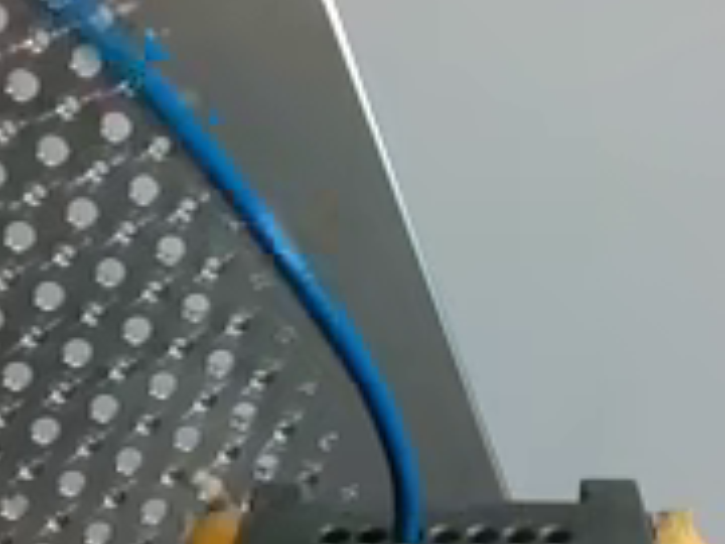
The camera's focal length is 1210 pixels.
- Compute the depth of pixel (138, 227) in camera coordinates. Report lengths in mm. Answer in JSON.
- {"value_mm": 384}
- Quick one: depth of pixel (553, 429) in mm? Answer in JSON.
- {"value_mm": 984}
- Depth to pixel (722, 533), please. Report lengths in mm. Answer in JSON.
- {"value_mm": 1156}
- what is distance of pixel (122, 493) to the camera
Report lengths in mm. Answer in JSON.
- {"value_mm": 406}
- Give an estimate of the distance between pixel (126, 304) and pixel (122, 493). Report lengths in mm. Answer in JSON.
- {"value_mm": 66}
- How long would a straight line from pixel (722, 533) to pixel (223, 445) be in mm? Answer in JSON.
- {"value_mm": 875}
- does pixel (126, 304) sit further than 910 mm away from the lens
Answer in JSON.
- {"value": false}
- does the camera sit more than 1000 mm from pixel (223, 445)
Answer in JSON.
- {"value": false}
